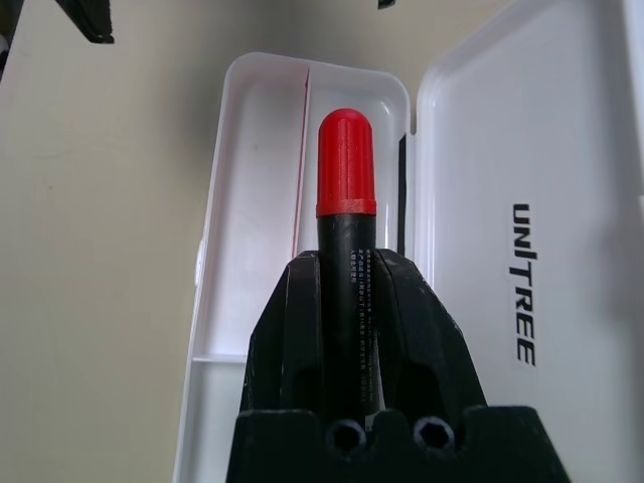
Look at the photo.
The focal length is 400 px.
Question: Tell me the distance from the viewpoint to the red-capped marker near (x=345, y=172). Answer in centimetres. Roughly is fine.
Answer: Somewhere near 11 centimetres.

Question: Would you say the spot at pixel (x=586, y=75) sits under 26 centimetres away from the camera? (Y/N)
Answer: Y.

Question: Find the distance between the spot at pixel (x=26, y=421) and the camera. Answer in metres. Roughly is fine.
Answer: Roughly 0.15 metres.

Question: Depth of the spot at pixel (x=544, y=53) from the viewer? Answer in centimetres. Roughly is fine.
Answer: 13 centimetres or so.

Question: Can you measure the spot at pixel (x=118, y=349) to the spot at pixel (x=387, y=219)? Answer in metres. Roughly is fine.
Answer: Around 0.13 metres.

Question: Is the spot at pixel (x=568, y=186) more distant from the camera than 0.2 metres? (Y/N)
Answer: N.

